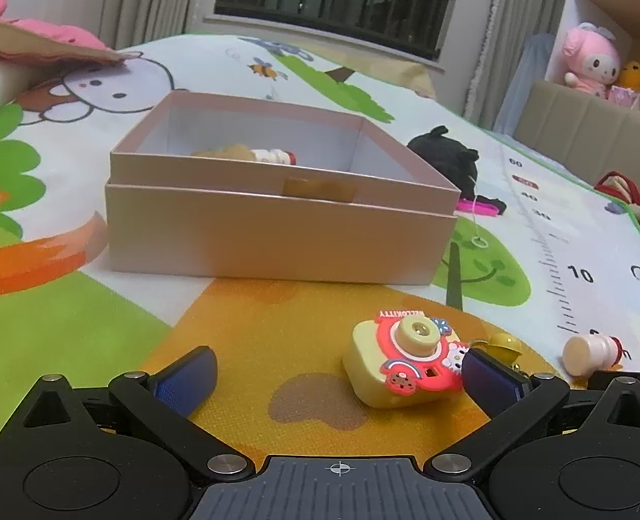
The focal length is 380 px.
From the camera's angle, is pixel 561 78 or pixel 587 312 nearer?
pixel 587 312

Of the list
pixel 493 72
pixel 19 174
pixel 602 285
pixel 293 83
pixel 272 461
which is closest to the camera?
pixel 272 461

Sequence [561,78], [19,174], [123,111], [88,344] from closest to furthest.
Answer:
[88,344] < [19,174] < [123,111] < [561,78]

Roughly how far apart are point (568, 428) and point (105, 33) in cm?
224.9

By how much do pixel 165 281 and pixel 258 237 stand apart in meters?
0.055

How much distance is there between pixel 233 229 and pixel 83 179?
0.180m

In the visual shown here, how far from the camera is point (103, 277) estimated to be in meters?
0.178

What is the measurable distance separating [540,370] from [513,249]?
0.175 meters

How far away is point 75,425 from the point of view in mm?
63

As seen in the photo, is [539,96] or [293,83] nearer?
[293,83]

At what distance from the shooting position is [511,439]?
0.064m

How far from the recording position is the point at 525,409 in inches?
2.91

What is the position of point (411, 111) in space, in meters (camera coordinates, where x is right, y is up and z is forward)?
(0.201, 0.331, 0.786)

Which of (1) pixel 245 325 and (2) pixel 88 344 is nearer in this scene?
(2) pixel 88 344

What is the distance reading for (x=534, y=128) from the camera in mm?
1372

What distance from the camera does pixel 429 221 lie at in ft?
0.699

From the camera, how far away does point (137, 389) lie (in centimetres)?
8.4

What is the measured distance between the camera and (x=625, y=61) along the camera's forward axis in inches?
50.58

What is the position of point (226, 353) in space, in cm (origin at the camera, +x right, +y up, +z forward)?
(-4.0, -3.9, 15.4)

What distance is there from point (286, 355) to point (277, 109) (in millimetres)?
256

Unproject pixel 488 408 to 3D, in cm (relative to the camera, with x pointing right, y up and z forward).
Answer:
(5.3, -4.8, 10.7)

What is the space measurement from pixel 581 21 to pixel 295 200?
194.1 centimetres

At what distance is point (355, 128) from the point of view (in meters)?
0.364
